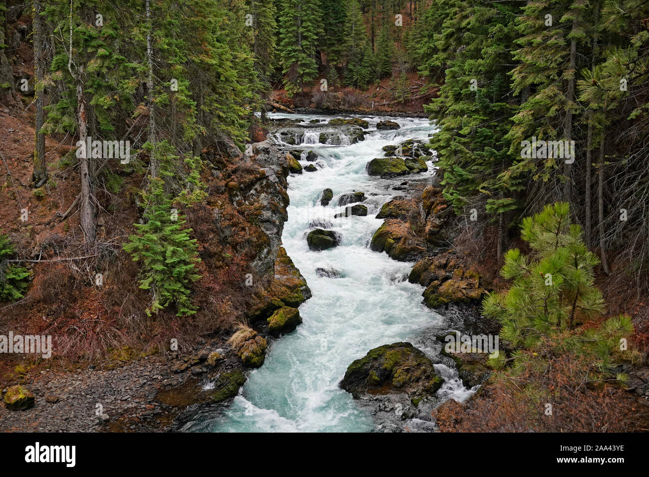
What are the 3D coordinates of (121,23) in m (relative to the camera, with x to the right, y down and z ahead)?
(-6.67, -7.04, 12.39)

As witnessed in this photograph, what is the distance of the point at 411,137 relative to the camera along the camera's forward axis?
112ft

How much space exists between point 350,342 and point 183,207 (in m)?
7.88

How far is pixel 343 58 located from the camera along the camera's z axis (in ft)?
187

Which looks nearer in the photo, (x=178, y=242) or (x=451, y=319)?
(x=178, y=242)

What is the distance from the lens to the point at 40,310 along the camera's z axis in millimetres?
11234

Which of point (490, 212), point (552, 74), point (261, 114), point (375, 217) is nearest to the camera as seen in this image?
point (552, 74)

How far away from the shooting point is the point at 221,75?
17484 mm

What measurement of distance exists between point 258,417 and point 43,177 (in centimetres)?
1112

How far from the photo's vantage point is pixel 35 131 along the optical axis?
13.5m

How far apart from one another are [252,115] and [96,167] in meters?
14.5

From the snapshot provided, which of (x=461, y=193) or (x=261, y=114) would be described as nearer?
(x=461, y=193)

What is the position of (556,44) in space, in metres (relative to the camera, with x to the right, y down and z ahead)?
(6.85, -5.74, 11.16)

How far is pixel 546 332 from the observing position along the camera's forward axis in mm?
6609

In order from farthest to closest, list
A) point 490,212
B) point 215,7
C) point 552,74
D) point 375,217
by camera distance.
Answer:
point 375,217, point 215,7, point 490,212, point 552,74

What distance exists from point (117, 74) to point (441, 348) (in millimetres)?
13775

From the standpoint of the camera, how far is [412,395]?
10.7 m

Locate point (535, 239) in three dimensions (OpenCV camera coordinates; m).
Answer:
(3.64, 0.01, 6.52)

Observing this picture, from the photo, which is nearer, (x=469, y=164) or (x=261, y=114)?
(x=469, y=164)

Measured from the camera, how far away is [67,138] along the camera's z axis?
15000mm

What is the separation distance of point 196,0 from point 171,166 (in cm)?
625

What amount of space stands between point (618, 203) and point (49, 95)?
1908 centimetres

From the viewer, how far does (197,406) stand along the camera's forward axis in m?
10.2
